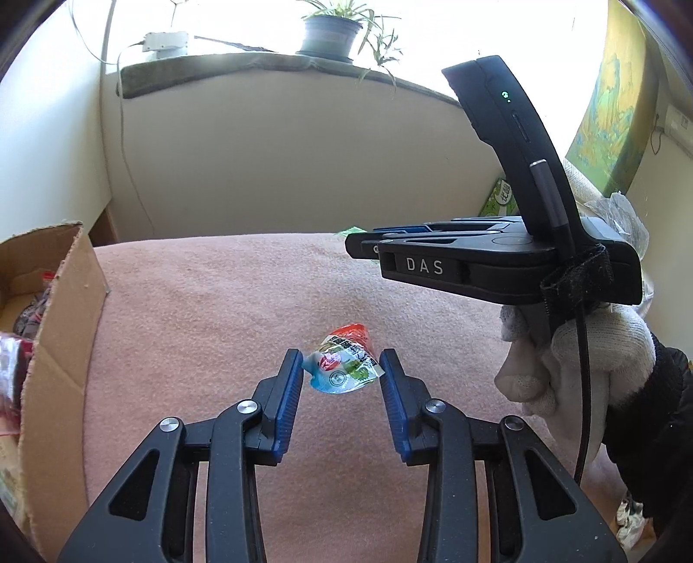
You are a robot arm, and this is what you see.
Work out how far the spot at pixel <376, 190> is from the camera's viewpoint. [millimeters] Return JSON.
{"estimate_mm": 681}

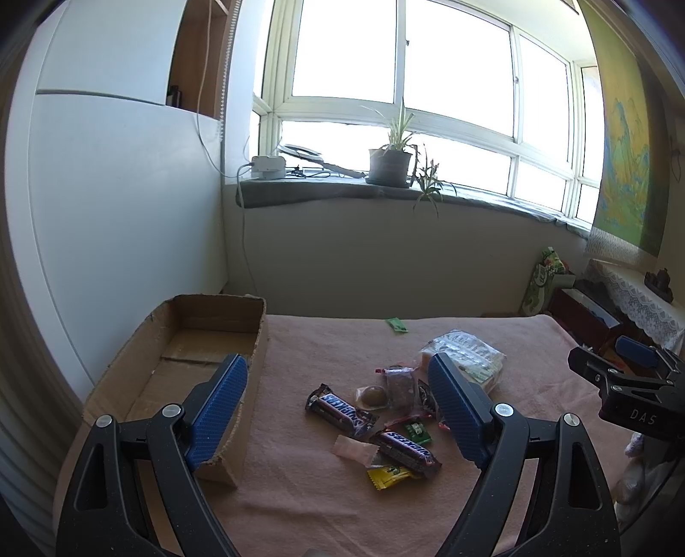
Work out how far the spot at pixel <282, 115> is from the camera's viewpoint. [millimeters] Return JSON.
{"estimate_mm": 1216}

